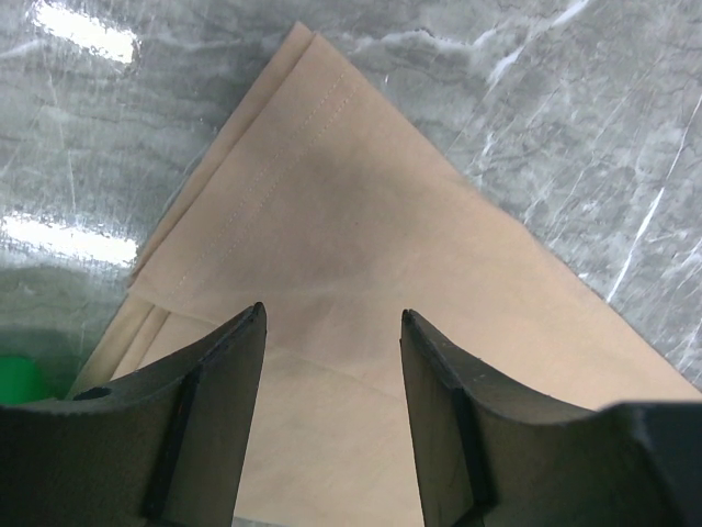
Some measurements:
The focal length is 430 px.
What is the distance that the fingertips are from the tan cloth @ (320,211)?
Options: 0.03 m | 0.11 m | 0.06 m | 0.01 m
0.06 m
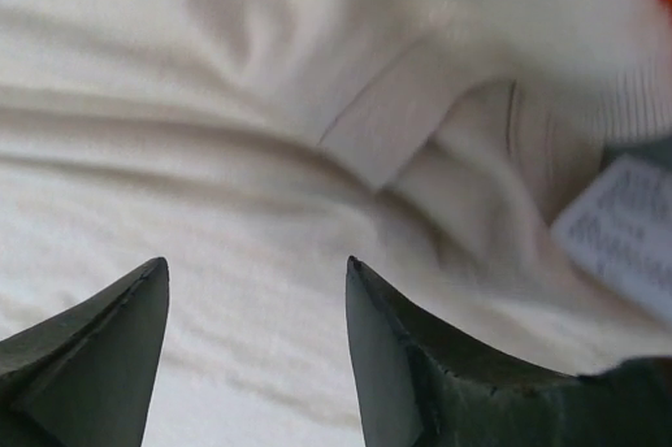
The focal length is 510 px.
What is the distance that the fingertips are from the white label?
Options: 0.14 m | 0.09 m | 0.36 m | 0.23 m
0.09 m
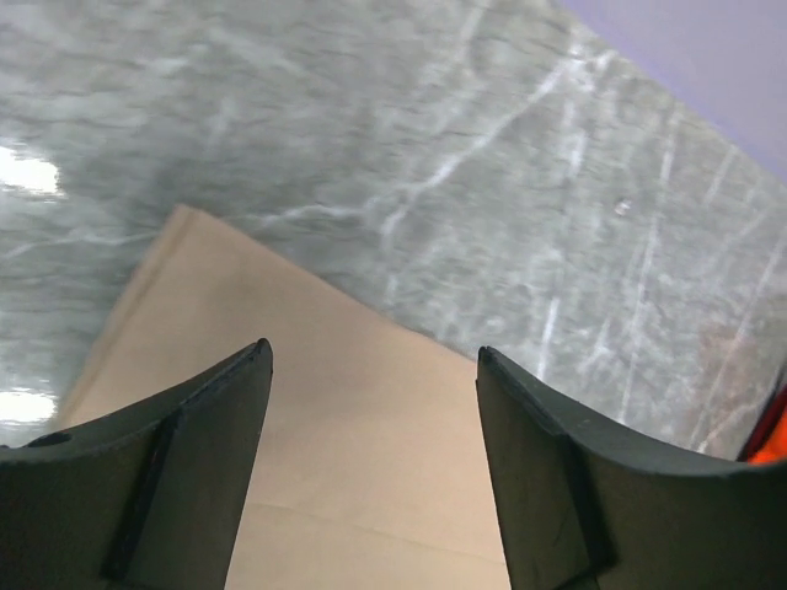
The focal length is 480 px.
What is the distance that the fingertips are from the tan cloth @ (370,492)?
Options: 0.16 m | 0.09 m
0.16 m
